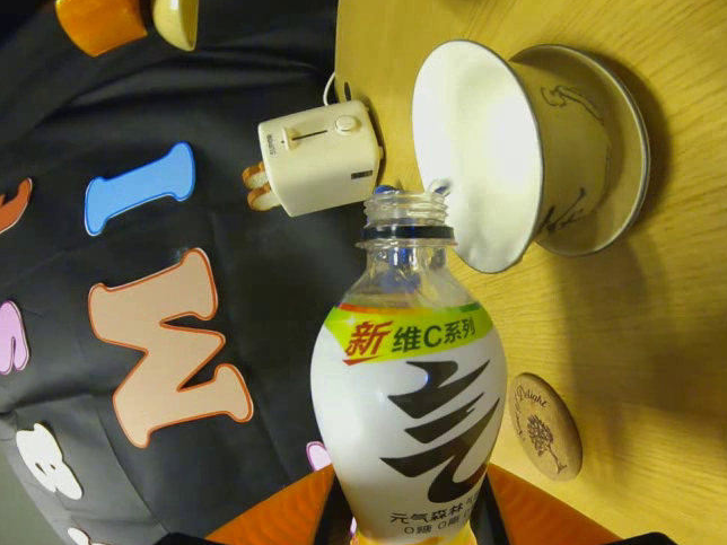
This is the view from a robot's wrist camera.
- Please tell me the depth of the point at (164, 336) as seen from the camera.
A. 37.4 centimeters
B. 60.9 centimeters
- B
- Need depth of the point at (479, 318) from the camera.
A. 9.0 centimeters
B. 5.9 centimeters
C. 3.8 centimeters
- A
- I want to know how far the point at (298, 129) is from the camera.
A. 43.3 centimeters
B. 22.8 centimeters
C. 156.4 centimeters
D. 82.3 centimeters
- A
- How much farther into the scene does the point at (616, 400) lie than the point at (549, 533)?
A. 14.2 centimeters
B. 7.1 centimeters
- B
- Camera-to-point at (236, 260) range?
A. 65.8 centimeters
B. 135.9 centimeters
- A
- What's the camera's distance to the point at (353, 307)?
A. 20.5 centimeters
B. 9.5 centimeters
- B
